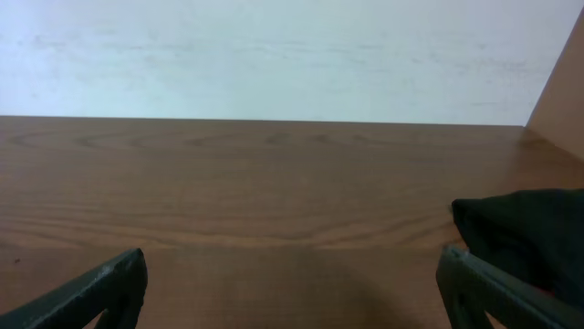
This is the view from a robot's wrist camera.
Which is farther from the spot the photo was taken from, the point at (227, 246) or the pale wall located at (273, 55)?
the pale wall located at (273, 55)
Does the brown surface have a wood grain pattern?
Yes, it does.
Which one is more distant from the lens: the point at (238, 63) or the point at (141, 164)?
the point at (238, 63)
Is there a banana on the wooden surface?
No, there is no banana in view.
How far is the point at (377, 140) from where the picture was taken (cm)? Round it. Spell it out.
fifty-five centimetres
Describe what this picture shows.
A brown wood-grain surface sits in front of a pale wall, with a dark, cloth-like item at the right and two dark gripper fingers at the lower corners.
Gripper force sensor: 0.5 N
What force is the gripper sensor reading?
The gripper force sensor reads 0.5 N.
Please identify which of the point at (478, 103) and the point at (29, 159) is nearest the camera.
the point at (29, 159)
